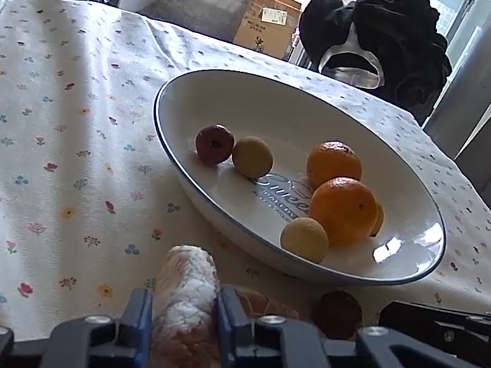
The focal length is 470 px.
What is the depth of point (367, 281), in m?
0.213
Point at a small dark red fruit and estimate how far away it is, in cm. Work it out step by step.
Position in the image: (214, 143)
Edge pixels: (197, 154), (231, 134)
Apparent size = sqrt((231 - 197)^2 + (154 - 134)^2) = 39 px
Physical size ≈ 2.5 cm
Distance from the camera = focal length * physical size / apparent size = 470 * 2.5 / 39 = 30.1 cm
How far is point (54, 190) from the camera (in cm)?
24.8
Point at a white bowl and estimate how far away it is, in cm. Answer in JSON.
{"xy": [246, 200], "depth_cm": 29.2}
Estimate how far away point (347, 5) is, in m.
1.261
